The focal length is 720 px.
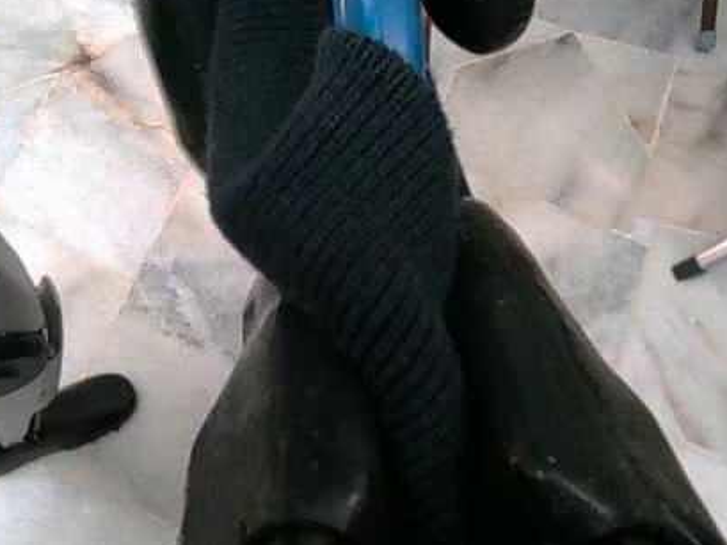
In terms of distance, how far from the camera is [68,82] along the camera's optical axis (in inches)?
39.01

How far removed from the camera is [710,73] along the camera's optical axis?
1157mm

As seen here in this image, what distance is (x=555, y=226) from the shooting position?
1.004 m

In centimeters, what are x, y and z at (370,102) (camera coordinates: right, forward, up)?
(0.0, 6.3, 1.5)

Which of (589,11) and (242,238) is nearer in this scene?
(242,238)

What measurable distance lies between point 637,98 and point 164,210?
71.9cm

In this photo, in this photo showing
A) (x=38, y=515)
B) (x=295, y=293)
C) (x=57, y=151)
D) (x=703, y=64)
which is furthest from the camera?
(x=703, y=64)

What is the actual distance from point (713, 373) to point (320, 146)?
1.003 meters

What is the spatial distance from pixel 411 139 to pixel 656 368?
3.146 ft

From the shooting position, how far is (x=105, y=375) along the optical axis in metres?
0.803

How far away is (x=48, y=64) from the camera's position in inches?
39.36

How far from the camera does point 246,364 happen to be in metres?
0.065

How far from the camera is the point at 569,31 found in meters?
1.159

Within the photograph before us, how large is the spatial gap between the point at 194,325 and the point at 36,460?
237 millimetres

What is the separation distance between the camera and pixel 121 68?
1.013 m

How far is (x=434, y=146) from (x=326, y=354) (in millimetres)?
21

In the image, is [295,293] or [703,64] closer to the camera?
[295,293]

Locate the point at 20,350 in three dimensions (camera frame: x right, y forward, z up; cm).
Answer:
(-22.7, 45.4, -5.1)

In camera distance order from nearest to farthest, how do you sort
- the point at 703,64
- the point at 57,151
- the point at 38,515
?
the point at 38,515 < the point at 57,151 < the point at 703,64

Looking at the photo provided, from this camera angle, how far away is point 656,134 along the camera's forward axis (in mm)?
1093

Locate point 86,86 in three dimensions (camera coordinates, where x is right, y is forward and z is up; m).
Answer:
(-0.389, 0.992, 0.260)

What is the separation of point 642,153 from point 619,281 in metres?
0.216

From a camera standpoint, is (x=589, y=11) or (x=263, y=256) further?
(x=589, y=11)
